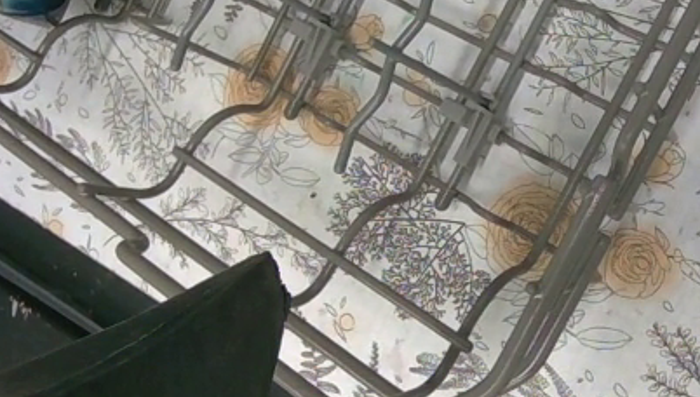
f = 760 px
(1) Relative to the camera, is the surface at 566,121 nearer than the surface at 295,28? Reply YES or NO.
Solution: YES
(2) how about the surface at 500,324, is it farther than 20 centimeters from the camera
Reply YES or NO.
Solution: YES
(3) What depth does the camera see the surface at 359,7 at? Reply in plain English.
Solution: It's about 33.7 centimeters away.
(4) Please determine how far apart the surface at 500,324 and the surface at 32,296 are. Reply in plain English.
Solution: Somewhere around 25.7 centimeters.
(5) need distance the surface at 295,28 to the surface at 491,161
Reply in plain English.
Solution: The distance is about 10.7 centimeters.
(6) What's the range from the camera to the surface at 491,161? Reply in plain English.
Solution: About 30.2 centimeters.
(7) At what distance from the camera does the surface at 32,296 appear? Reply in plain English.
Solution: Close to 42.9 centimeters.
